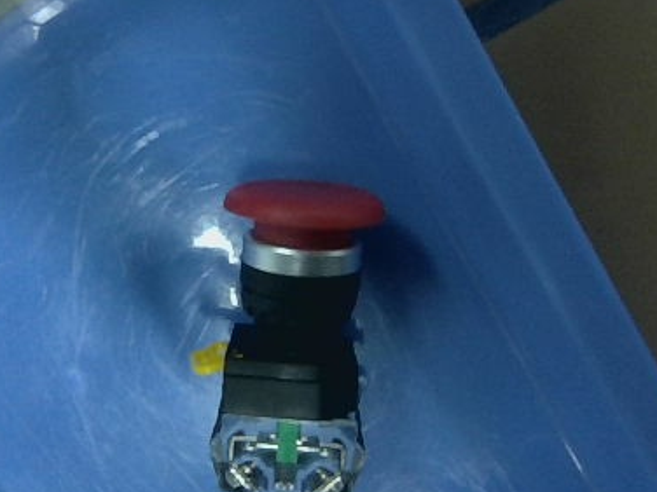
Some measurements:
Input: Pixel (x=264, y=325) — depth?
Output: 18.2 centimeters
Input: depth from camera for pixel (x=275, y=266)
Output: 17.8 centimeters
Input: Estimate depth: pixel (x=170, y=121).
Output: 19.4 centimeters
